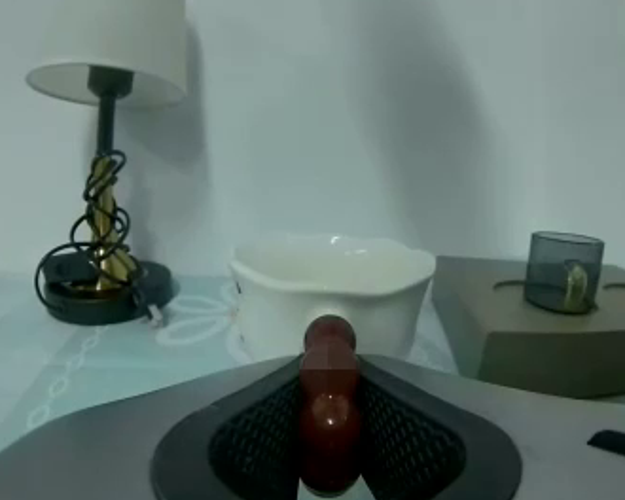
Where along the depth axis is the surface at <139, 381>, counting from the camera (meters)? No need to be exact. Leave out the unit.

0.16

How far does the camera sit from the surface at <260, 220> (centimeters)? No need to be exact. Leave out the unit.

36

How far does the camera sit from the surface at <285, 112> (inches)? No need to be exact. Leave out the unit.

13

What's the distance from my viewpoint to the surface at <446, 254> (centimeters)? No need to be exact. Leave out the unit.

46

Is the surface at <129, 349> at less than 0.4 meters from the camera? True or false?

True.

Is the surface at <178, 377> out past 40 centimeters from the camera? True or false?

False.

